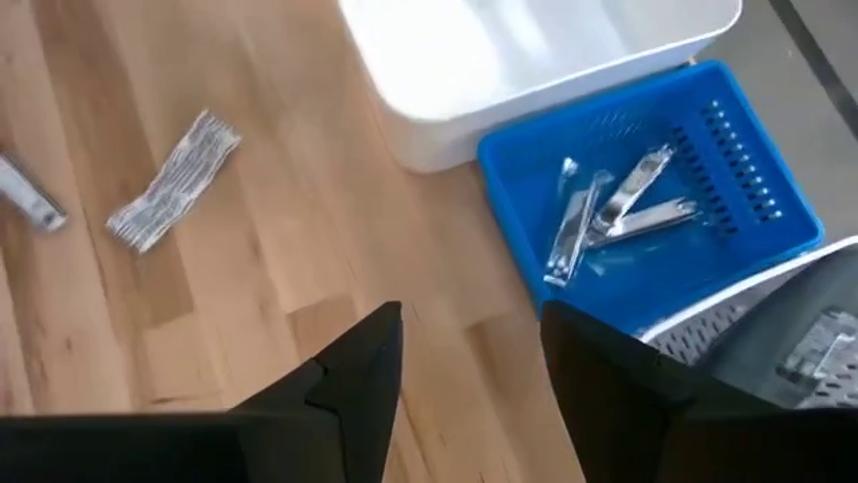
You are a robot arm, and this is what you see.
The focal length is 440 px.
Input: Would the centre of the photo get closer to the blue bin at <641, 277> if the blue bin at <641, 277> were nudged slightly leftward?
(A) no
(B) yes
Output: B
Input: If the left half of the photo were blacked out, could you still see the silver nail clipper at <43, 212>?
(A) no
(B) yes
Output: A
